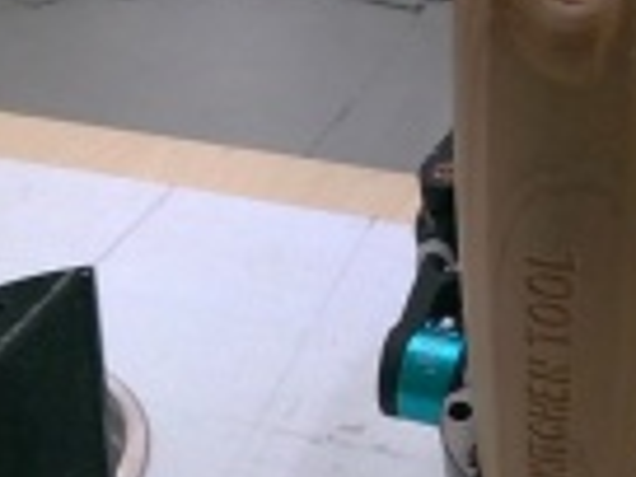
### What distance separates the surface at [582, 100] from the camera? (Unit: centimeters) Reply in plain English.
The surface at [582, 100] sits 9.7 cm from the camera.

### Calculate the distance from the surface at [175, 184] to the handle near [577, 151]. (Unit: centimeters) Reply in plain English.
A string stretched from the surface at [175, 184] to the handle near [577, 151] would measure 57.7 cm.

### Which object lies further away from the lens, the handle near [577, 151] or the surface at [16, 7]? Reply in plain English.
Of the handle near [577, 151] and the surface at [16, 7], the one with the larger depth is the surface at [16, 7].

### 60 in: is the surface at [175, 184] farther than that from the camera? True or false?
false

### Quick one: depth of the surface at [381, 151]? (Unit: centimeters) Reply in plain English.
Along the camera's viewing axis, the surface at [381, 151] is 211.0 cm out.

